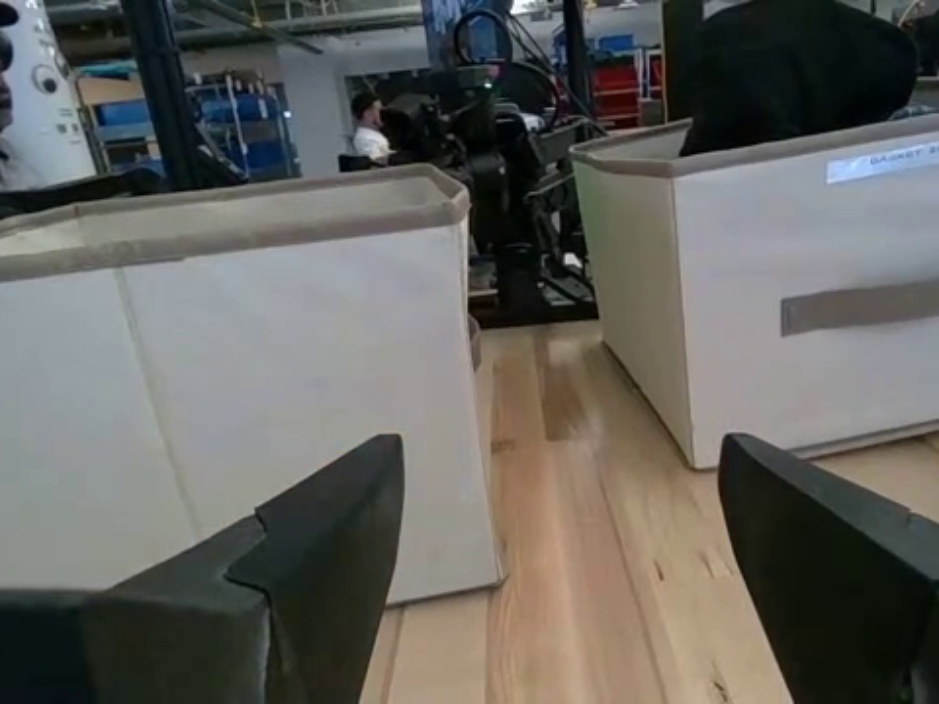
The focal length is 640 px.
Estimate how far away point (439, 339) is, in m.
0.298
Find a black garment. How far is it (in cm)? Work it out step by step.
Position in the image: (799, 71)
Endpoints: (689, 84), (912, 45)
Span in the image = √((912 − 689)² + (84 − 45)²) = 226 px
True span ≈ 16.7 cm
Distance = focal length × true span ÷ span in the image = 640 × 16.7 ÷ 226 = 47.3 cm
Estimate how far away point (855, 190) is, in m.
0.374
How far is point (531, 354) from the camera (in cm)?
61.8
